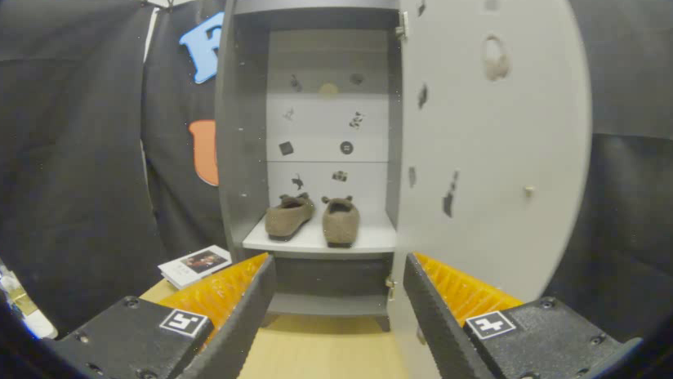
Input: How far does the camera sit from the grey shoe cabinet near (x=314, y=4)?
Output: 15.9 inches.
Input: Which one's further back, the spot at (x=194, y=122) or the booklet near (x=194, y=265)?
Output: The spot at (x=194, y=122).
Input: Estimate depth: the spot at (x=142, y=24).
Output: 30.0 inches.
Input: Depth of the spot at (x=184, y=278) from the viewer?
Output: 26.7 inches.
